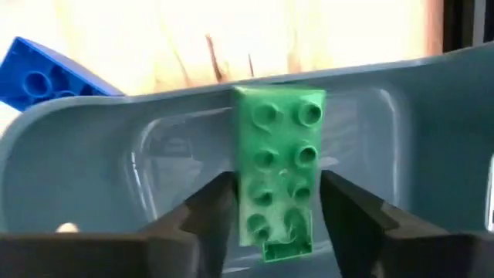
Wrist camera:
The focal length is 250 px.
Query: Should a gripper that must stay clear of the green eight-stud block @ <279, 167> avoid moving left from the blue block @ <46, 76>, as seen by the camera?
Result: No.
Query: If the image's left-right axis were kept as is, which side of the blue block @ <46, 76> would the green eight-stud block @ <279, 167> be on: left or right?
Result: Right.
